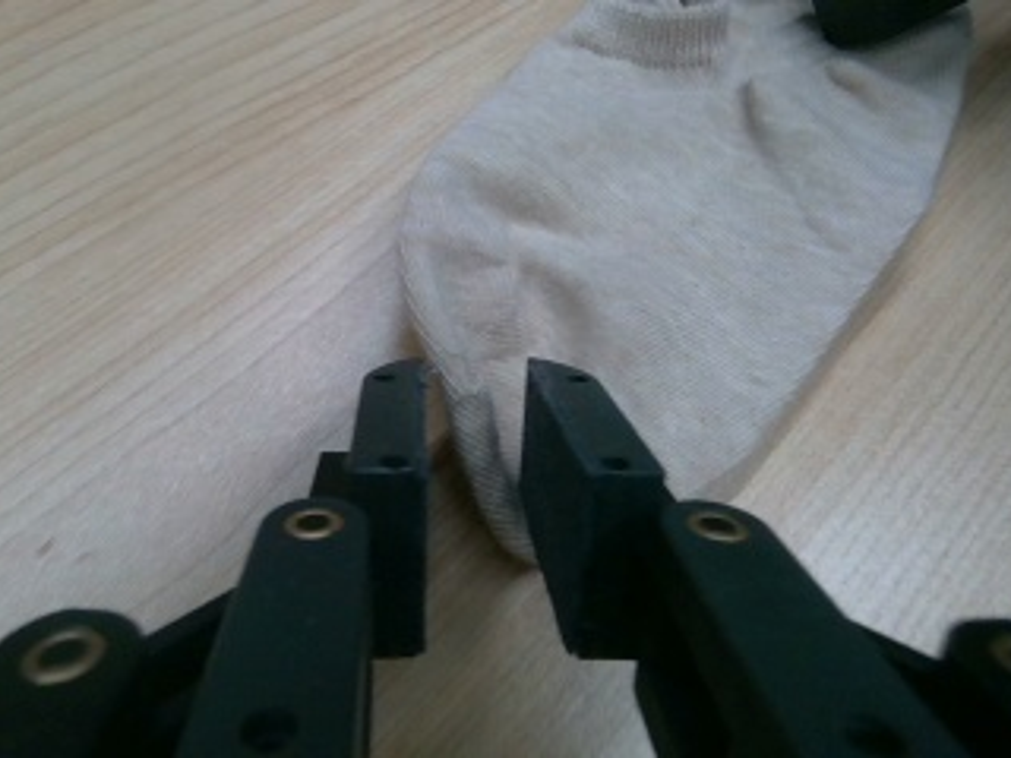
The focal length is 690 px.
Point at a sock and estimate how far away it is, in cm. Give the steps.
Position in the image: (665, 206)
Edge pixels: (477, 108), (829, 343)
Span in pixels = √((829 − 477)² + (343 − 108)²) = 423 px
Physical span ≈ 8.7 cm
Depth = focal length × physical span / span in pixels = 690 × 8.7 / 423 = 14.2 cm
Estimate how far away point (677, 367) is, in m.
0.121
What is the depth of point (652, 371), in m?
0.120
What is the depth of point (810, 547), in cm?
12.1
